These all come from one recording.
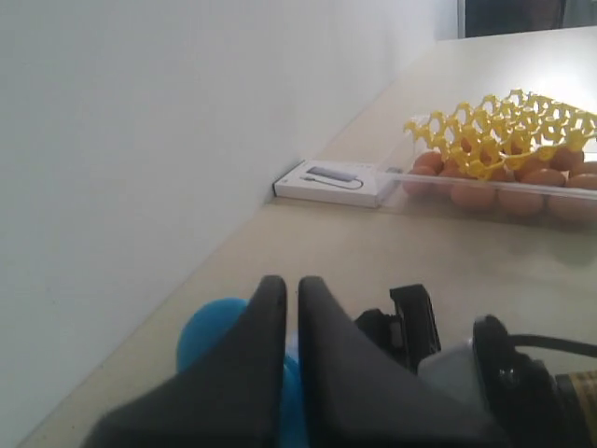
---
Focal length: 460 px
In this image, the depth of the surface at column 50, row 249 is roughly 40 centimetres.
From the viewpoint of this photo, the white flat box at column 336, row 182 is 67 centimetres away.
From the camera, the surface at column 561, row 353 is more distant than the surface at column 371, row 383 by 32 centimetres.
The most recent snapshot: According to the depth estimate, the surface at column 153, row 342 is 49 centimetres from the camera.
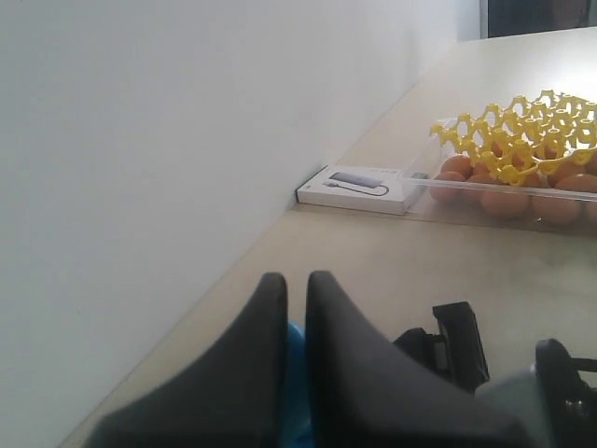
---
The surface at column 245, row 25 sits 54 centimetres from the camera.
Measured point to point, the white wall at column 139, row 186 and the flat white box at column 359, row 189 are 32 centimetres apart.
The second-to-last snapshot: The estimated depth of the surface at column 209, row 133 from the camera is 55 centimetres.
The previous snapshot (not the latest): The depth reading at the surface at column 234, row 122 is 59 centimetres.
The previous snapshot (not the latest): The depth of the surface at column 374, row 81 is 100 centimetres.
